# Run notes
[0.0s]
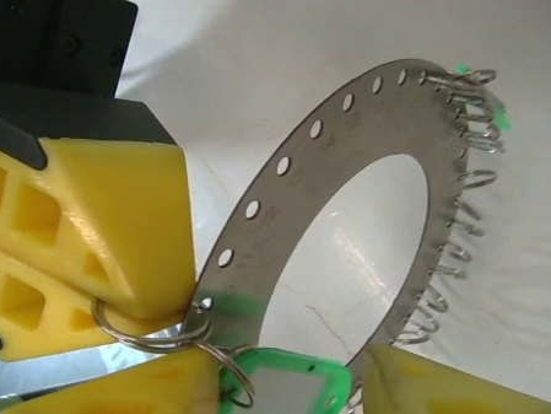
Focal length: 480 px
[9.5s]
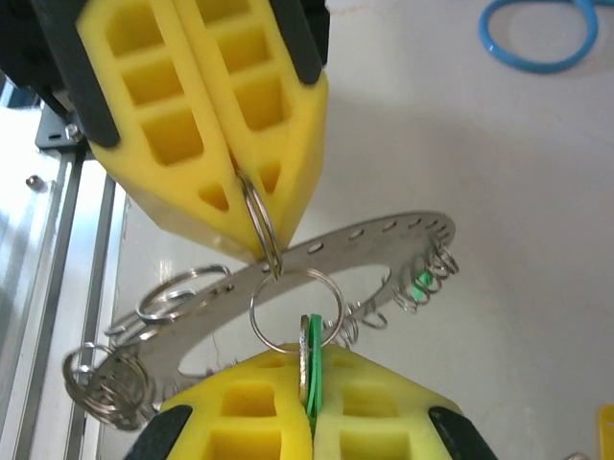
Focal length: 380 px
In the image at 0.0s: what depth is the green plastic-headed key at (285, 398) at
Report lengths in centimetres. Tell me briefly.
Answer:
Around 11.2 cm.
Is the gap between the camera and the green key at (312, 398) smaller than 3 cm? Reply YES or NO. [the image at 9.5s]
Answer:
NO.
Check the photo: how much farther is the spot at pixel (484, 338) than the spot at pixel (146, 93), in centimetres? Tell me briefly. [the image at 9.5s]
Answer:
The spot at pixel (484, 338) is 16.6 cm farther back.
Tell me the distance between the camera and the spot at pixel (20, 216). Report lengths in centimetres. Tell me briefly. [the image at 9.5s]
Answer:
Maybe 28.9 cm.
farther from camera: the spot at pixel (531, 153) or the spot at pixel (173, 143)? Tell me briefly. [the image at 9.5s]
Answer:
The more distant is the spot at pixel (531, 153).
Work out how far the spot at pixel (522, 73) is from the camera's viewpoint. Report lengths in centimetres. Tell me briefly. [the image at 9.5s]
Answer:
35.6 cm, roughly.
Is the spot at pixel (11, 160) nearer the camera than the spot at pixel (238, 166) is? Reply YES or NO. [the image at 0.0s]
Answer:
YES.
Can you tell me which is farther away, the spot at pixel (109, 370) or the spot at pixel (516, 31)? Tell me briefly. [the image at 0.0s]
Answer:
Looks like the spot at pixel (109, 370).
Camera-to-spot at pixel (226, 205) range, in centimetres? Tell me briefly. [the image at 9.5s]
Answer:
Its depth is about 7.9 cm.
